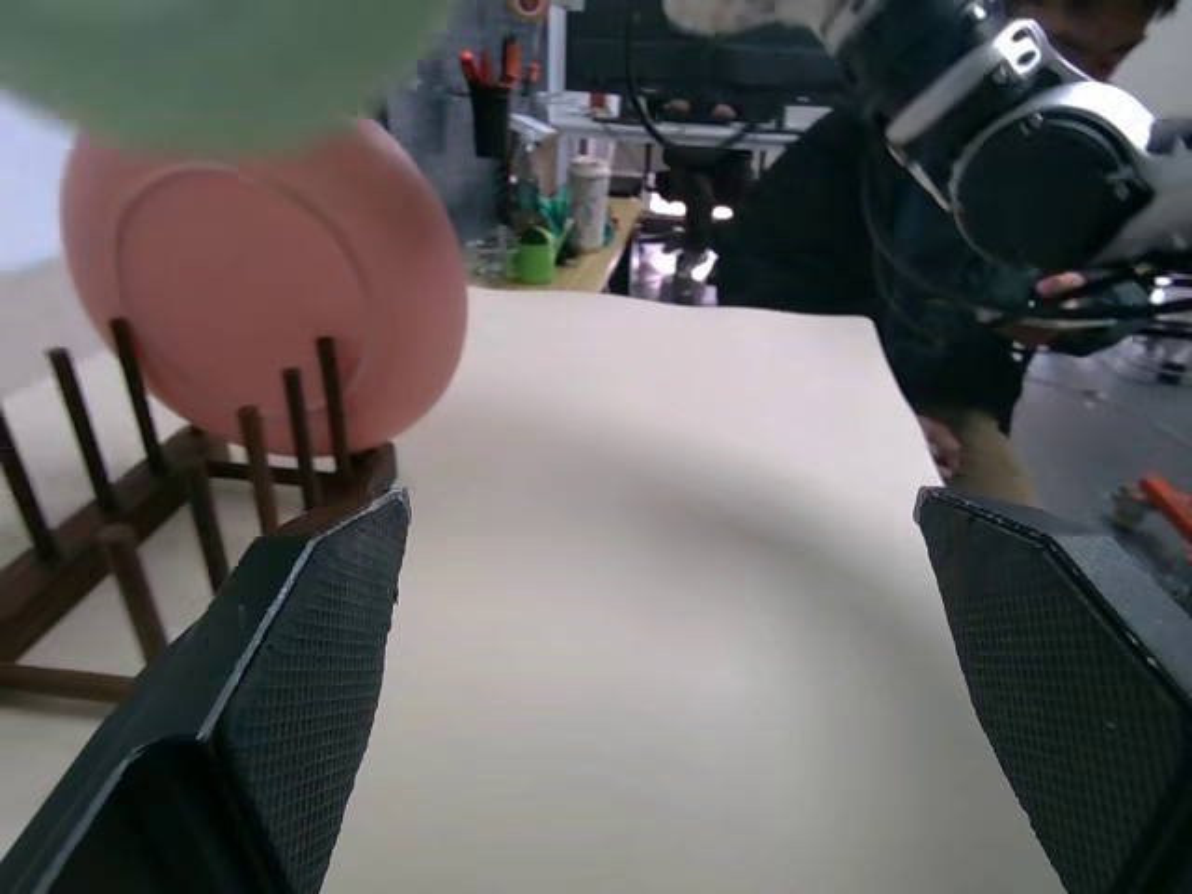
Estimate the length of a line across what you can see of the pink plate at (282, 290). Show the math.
Actual size ≈ 18.7 cm
Endpoints: (82, 303), (465, 280)
Apparent size = √((465 - 82)² + (303 - 280)²) = 384 px
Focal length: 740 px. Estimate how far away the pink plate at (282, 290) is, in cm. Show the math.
Distance = focal length · actual size / apparent size = 740 · 18.7 / 384 = 36.0 cm
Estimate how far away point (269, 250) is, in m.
0.325
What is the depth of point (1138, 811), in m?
0.062
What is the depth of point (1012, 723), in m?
0.079
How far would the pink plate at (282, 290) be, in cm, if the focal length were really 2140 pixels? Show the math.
Distance = focal length · actual size / apparent size = 2140 · 18.7 / 384 = 104.2 cm
